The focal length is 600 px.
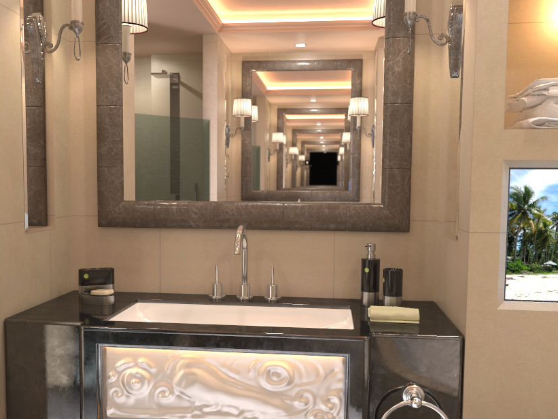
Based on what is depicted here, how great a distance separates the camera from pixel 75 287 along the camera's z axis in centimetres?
225

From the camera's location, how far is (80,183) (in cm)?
223

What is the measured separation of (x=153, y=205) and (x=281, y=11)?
82cm

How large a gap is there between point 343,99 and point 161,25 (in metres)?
0.70

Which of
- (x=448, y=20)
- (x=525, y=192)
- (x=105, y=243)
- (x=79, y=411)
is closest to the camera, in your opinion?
(x=525, y=192)

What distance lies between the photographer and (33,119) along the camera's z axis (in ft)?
6.35

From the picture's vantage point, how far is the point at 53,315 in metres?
1.82

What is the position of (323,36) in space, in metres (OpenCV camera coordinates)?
(0.15, -0.60, 2.11)

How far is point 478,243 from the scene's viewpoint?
163 centimetres

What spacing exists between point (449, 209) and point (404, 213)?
9.2 inches

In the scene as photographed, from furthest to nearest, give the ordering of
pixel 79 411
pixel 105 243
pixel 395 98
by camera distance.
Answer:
pixel 105 243, pixel 395 98, pixel 79 411

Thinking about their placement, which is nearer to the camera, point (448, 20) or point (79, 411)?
point (79, 411)

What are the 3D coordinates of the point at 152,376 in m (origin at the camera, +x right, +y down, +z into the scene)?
(-0.36, 0.48, 1.70)

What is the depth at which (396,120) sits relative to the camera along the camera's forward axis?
208cm

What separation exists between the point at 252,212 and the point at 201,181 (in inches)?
8.6

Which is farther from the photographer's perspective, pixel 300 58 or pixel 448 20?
pixel 300 58

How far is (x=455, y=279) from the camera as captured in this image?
70.4 inches

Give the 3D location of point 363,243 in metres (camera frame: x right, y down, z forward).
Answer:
(0.30, 0.12, 2.15)

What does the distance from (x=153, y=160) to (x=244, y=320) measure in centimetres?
66

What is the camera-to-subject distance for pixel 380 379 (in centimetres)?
166

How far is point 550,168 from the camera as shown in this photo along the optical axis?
1.62 meters

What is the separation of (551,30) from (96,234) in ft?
5.57

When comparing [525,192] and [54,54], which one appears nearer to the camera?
[525,192]
